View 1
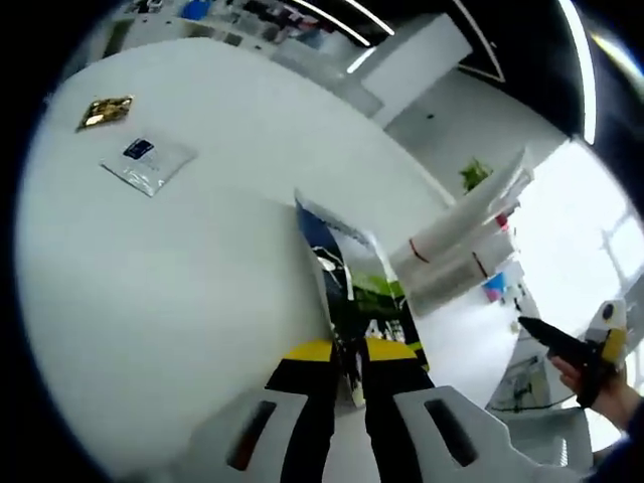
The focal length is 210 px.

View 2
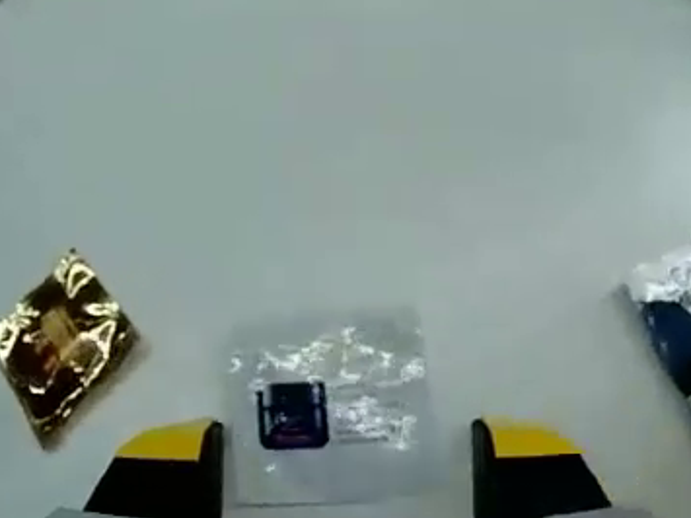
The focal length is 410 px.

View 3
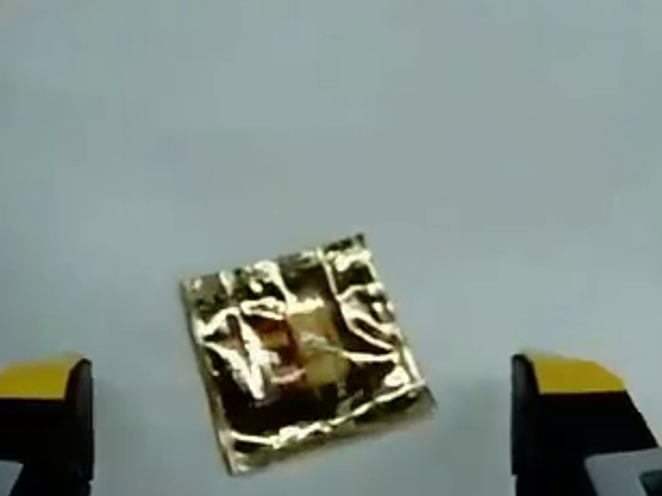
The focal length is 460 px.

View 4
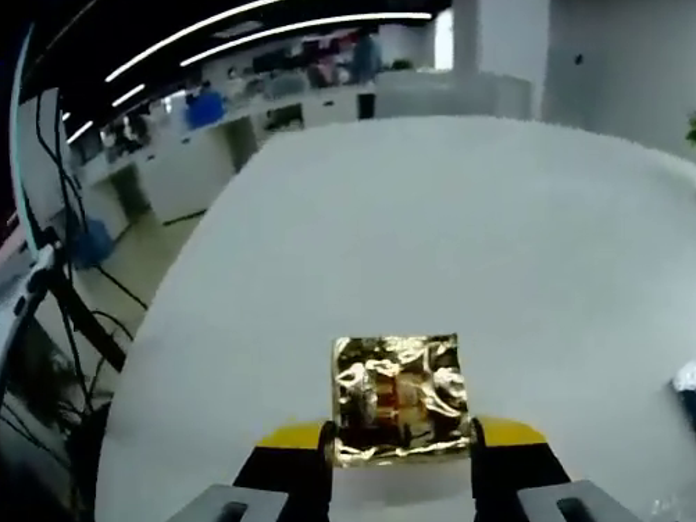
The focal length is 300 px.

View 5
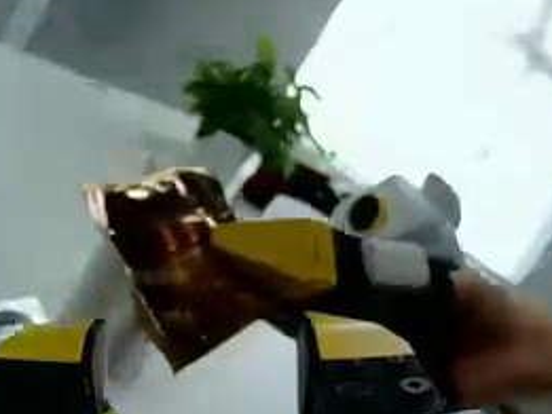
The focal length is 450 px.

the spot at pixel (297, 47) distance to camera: 2496 mm
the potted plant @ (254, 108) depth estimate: 1041 mm
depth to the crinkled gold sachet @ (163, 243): 142 mm
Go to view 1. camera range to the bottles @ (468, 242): 182 mm
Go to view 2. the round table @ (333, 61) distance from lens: 217 mm
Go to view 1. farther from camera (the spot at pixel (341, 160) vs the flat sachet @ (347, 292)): The spot at pixel (341, 160)
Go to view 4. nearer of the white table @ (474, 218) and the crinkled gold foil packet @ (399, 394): The crinkled gold foil packet
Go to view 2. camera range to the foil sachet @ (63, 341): 134 mm
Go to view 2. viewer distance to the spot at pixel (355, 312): 143 mm
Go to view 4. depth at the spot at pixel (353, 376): 130 mm
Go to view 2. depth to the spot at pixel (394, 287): 148 mm
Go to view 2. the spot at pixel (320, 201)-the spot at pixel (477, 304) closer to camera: The spot at pixel (477, 304)
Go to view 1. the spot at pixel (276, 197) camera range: 164 mm
